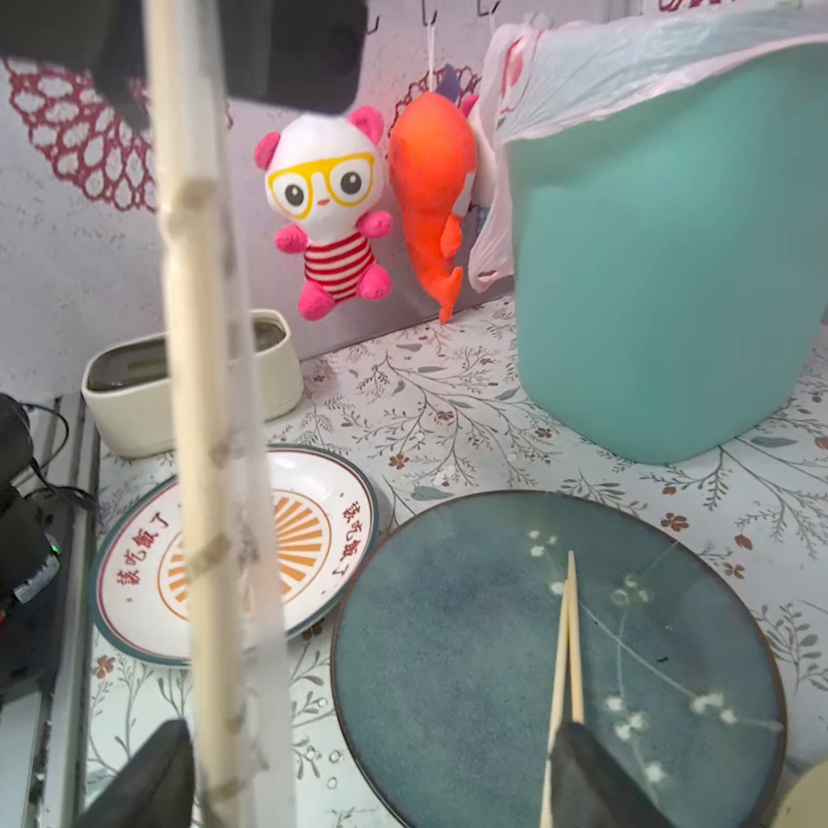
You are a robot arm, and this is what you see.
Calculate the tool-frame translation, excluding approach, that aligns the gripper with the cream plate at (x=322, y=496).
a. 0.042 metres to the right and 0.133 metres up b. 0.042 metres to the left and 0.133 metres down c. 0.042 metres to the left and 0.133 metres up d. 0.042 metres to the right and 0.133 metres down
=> b. 0.042 metres to the left and 0.133 metres down
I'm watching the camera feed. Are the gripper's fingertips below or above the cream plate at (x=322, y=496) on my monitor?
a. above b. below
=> b. below
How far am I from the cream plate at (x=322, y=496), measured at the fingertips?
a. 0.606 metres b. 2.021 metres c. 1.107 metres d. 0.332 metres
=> d. 0.332 metres
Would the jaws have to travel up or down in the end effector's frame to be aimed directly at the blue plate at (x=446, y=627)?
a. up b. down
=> b. down
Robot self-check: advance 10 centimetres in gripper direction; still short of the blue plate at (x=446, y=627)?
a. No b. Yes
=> b. Yes
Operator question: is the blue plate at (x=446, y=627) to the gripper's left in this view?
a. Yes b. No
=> b. No
